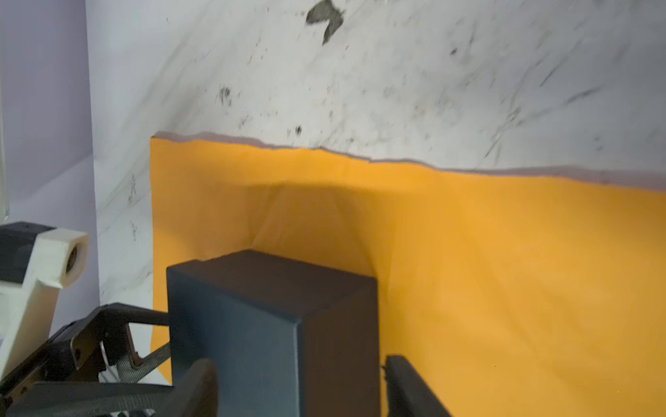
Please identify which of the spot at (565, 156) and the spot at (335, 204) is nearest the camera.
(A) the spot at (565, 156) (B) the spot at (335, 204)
A
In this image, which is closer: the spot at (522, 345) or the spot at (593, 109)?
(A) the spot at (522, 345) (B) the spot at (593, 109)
B
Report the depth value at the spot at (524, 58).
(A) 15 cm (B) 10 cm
A
